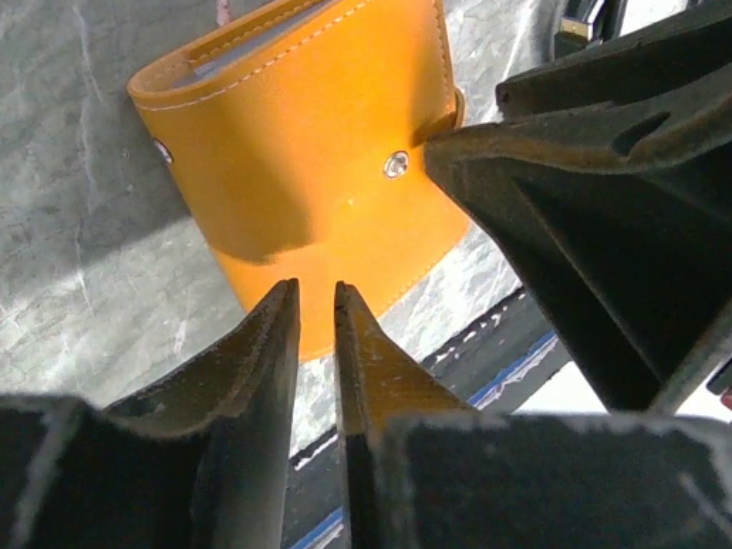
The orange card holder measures 79mm across.
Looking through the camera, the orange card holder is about 137mm away.
